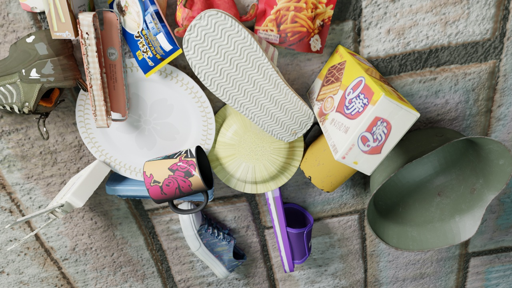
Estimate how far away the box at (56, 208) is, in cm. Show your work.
Edge pixels: (8, 247), (108, 173)
Actual size across the view ≈ 22.2 cm
Apparent size = √((108 − 8)² + (247 − 173)²) = 124 px
Focal length ≈ 370 px
Depth = focal length × actual size / apparent size = 370 × 22.2 / 124 = 66.2 cm
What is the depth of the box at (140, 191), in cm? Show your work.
Edge pixels: (105, 183), (211, 200)
Actual size across the view ≈ 21.7 cm
Apparent size = √((211 − 105)² + (200 − 183)²) = 107 px
Depth = focal length × actual size / apparent size = 370 × 21.7 / 107 = 75.0 cm
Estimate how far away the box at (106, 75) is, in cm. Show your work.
Edge pixels: (93, 12), (109, 126)
Actual size across the view ≈ 18.1 cm
Apparent size = √((109 − 93)² + (126 − 12)²) = 115 px
Depth = focal length × actual size / apparent size = 370 × 18.1 / 115 = 58.2 cm
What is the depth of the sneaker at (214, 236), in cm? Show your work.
Edge pixels: (179, 204), (239, 266)
Actual size across the view ≈ 19.0 cm
Apparent size = √((239 − 179)² + (266 − 204)²) = 86 px
Depth = focal length × actual size / apparent size = 370 × 19.0 / 86 = 81.7 cm
